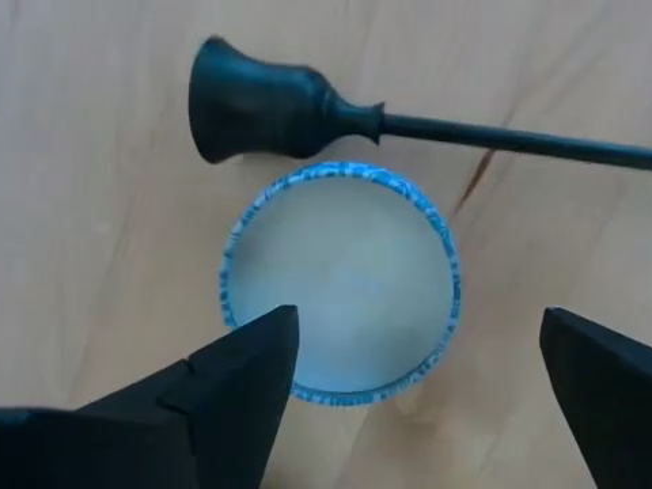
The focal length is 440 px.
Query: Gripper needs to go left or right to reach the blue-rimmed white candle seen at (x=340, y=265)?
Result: Left
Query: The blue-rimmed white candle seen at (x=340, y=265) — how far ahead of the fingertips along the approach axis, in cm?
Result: 0.6 centimeters
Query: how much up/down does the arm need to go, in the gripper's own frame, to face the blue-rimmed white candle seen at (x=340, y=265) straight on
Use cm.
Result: 1.3 centimeters up
